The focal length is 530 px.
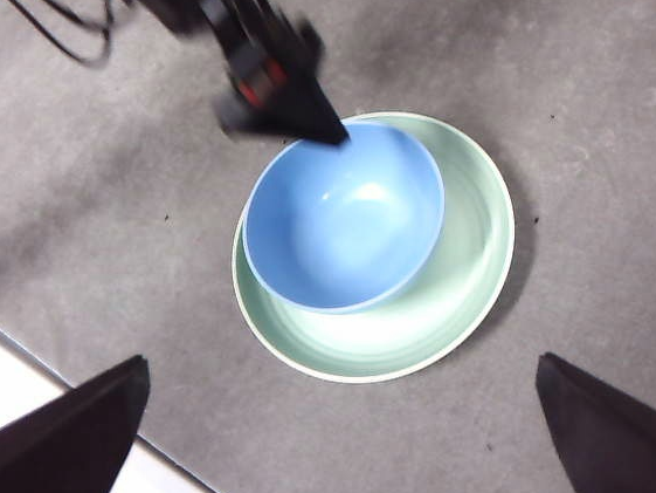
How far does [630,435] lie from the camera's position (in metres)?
0.09

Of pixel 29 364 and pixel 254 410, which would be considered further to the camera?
pixel 29 364

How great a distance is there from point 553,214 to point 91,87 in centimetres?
47.4

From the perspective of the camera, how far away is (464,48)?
1.386 feet

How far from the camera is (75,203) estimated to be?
0.50 meters

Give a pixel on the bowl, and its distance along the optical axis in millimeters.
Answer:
[345, 216], 395 millimeters

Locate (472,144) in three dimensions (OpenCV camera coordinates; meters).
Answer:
(0.099, -0.069, 0.356)

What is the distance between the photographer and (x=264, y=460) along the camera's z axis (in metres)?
0.35

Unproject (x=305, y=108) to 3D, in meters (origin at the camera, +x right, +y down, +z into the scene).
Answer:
(-0.013, -0.079, 0.303)

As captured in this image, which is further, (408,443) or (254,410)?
(254,410)

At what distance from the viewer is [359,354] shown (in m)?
0.35

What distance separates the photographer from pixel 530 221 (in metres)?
0.35

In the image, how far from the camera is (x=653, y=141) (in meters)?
0.34

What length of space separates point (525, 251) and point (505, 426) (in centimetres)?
11.2

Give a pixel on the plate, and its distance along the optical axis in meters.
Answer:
(469, 258), 0.354 meters

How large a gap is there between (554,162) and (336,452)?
243 mm

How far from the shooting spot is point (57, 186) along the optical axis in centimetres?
51.8

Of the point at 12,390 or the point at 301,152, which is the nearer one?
the point at 301,152
